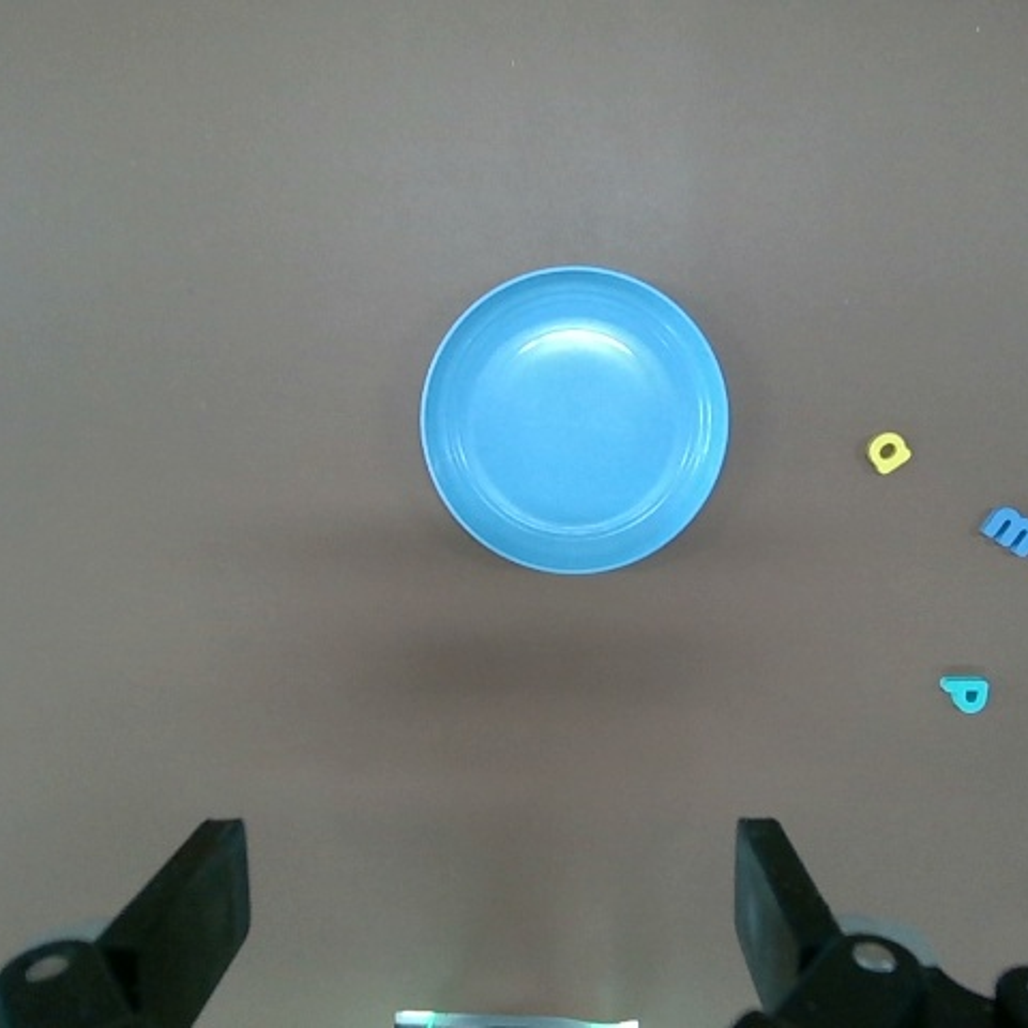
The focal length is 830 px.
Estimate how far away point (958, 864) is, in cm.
62.8
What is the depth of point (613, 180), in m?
0.525
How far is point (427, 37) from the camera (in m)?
0.508
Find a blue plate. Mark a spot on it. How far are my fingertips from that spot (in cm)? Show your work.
Where the fingertips would meet: at (494, 837), depth: about 16.4 cm
Blue plate: at (575, 407), depth: about 55.0 cm
Ahead = object depth - fingertip depth = 55.0 - 16.4 = 38.6 cm
Right of the fingertips: about 2.9 cm
Down from the fingertips: about -13.9 cm
Total distance = sqrt(ahead^2 + right^2 + down^2) = sqrt(38.6^2 + 2.9^2 + (-13.9)^2) = 41.1 cm
